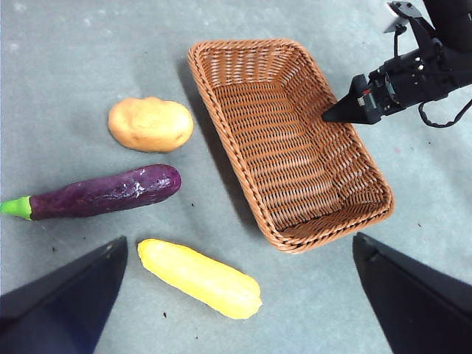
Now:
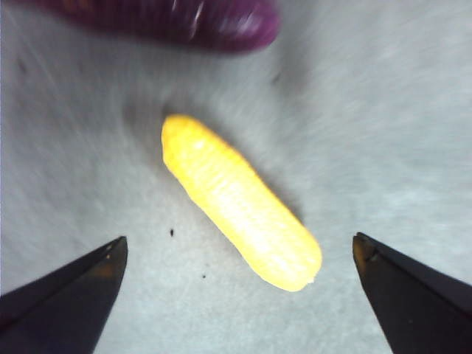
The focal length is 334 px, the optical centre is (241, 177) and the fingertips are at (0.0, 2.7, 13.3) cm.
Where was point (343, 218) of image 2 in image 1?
[270, 266]
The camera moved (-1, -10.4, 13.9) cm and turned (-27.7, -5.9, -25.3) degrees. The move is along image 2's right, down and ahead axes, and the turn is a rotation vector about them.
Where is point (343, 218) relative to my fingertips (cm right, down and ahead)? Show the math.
Match in image 1: (270, 266)
Lens distortion: small
Without the rotation = (270, 266) rotated by (27.7, 5.9, 25.3) degrees = (299, 118)
Shift in y = 118 − 218 = -100 px
Pixels from centre = 118 − 177 = -59 px
Depth = (focal length × move down − pixels from centre × move ahead) ÷ shift = (334 × (-10.4) − (-59) × 13.9) ÷ (-100) = (-3473.6 − (-820.1)) ÷ (-100) = -2653.5 ÷ (-100) = 26.5 cm
Right of the camera = (x − centre x) × depth ÷ focal length = (343 − 241) × 26.5 ÷ 334 = 8.1 cm
Down from the camera = (y − centre y) × depth ÷ focal length = (218 − 177) × 26.5 ÷ 334 = 3.3 cm
From the fingertips = (right, down, depth) − fingertips = (8.1, 3.3, 26.5) − (0.0, 2.7, 13.3) = (8.1, 0.6, 13.2) cm
Is that point where the fingertips would close? no
